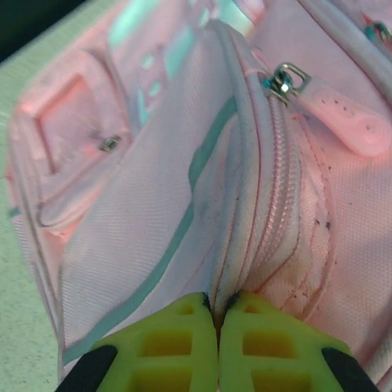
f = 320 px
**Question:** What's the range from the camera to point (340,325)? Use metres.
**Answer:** I'd estimate 0.104 metres.

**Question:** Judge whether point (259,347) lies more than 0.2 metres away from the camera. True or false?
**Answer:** false

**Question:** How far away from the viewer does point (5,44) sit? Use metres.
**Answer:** 0.492 metres.

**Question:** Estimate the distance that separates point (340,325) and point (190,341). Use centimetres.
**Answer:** Looks like 6.2 centimetres.

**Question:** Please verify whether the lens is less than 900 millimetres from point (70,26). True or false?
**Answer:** true

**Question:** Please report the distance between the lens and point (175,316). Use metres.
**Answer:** That's 0.076 metres.

